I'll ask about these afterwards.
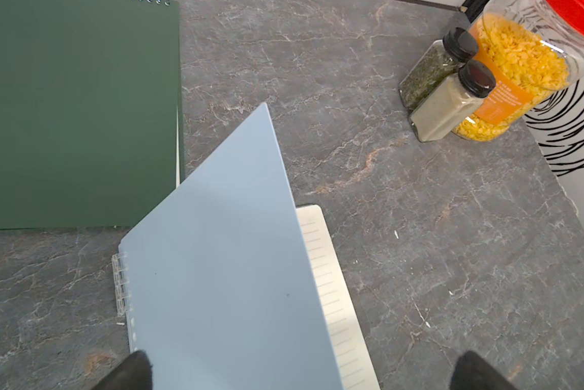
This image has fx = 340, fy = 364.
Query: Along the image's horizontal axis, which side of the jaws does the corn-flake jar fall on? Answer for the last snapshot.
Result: right
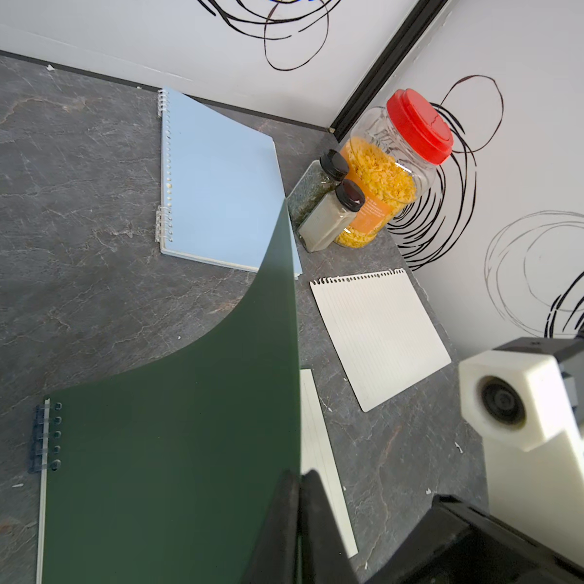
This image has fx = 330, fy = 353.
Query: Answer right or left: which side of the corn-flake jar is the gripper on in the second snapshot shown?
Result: left
